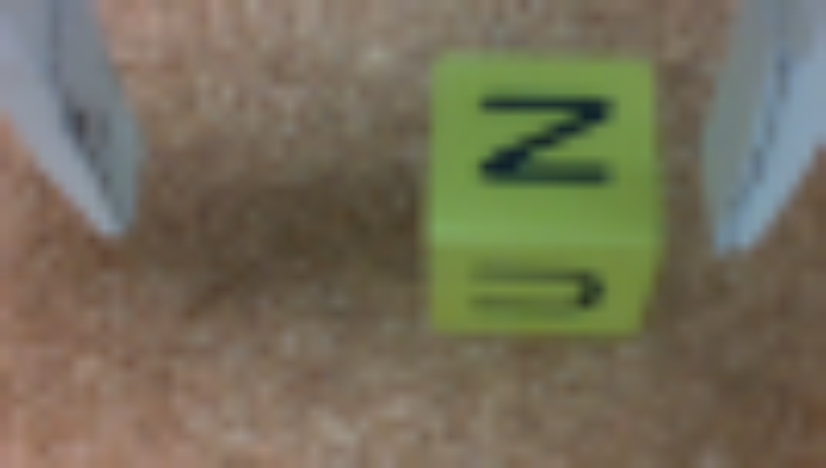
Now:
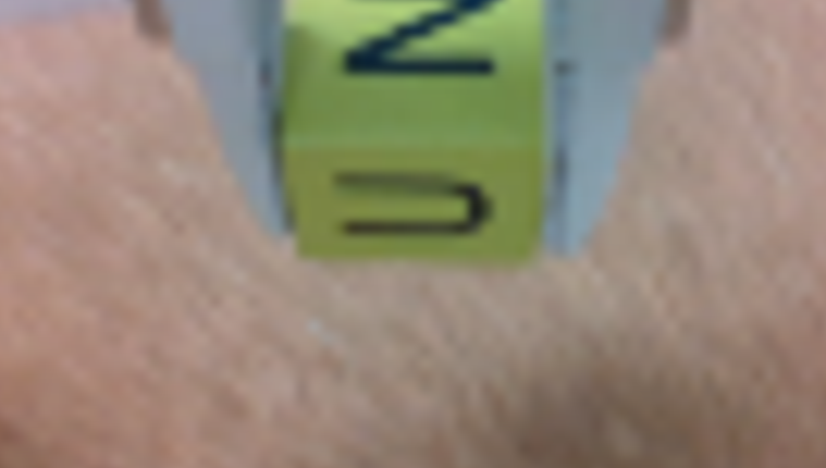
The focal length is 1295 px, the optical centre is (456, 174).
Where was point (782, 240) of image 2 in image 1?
out of view
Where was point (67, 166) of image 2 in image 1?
out of view
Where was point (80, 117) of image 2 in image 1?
out of view
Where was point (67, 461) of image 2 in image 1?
out of view
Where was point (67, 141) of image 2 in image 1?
out of view
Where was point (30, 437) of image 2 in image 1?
out of view
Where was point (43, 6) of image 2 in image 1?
out of view
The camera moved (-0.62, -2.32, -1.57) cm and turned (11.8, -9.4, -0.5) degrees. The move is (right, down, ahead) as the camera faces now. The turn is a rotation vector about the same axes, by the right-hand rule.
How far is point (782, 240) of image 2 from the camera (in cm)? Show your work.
Match in image 1: out of view, so can't triangulate
Depth ≈ 29.2 cm
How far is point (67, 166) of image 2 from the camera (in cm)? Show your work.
Match in image 1: out of view, so can't triangulate
Depth ≈ 34.2 cm
